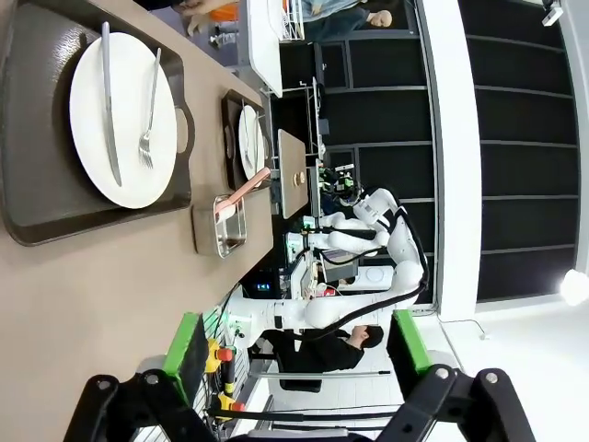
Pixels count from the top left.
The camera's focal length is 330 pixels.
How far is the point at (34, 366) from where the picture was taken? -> 0.25 meters.
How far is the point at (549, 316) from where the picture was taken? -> 3.71 meters.
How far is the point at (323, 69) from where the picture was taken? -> 4.29 meters.
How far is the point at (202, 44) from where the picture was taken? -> 2.44 meters.
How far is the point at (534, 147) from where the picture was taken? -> 3.82 meters.
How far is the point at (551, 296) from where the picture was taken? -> 4.09 meters.
